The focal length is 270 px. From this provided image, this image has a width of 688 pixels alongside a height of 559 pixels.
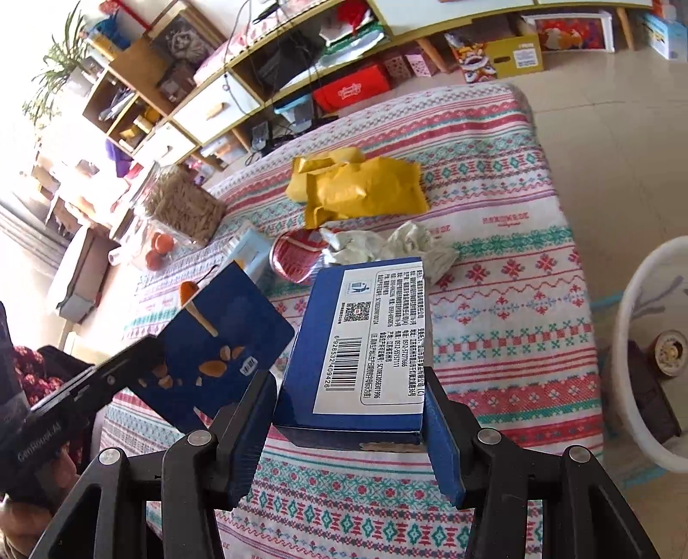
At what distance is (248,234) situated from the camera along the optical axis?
301mm

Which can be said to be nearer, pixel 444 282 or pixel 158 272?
pixel 444 282

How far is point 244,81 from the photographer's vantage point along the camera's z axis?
88.2 cm

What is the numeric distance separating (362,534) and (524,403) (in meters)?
0.151

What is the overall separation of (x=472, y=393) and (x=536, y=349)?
54 millimetres

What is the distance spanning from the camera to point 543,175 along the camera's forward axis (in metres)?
0.221

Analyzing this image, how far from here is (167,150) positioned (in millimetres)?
1108

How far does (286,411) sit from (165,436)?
35.0cm

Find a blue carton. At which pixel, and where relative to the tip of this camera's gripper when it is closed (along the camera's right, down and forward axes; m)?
(366, 340), offset (0.007, -0.016, -0.017)

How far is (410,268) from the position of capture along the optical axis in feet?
0.438

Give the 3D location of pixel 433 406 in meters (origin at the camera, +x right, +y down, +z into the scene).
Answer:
(0.028, 0.038, 0.087)

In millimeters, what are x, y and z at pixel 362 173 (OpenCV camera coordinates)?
(17, -108, 269)

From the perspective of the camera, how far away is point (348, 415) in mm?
95

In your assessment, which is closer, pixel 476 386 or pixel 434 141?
pixel 476 386

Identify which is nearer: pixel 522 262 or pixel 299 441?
pixel 299 441

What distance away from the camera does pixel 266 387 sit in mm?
96

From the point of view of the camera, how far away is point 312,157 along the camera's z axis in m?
0.312

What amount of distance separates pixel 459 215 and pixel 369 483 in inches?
9.19

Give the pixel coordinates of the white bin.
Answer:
[645,301]
